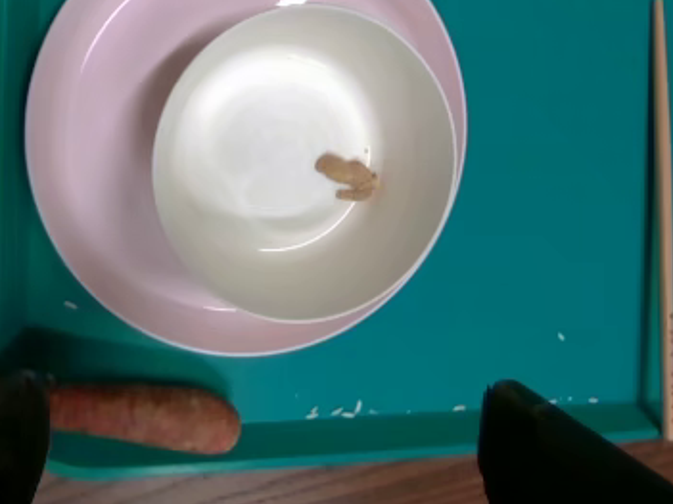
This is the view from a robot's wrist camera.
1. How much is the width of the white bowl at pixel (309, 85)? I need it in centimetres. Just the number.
12.2
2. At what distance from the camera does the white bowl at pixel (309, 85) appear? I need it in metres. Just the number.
0.272
